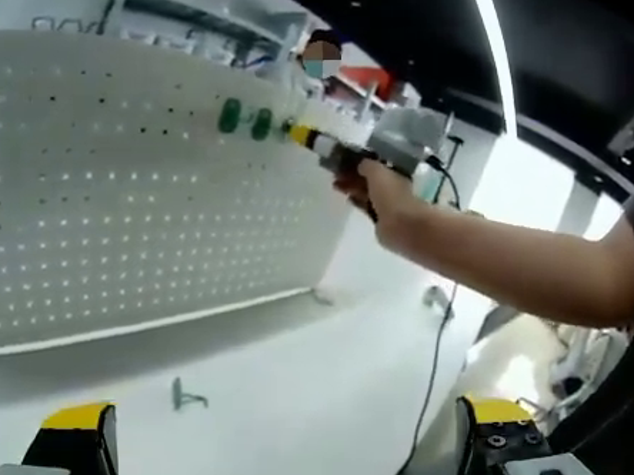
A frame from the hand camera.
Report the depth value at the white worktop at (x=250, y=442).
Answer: Maybe 28.8 centimetres.
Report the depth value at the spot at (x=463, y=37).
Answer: Maybe 266.5 centimetres.
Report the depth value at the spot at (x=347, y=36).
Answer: Maybe 348.6 centimetres.
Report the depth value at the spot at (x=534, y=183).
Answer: Maybe 433.7 centimetres.
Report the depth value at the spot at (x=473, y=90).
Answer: Maybe 403.8 centimetres.
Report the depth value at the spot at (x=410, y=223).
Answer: Maybe 28.0 centimetres.
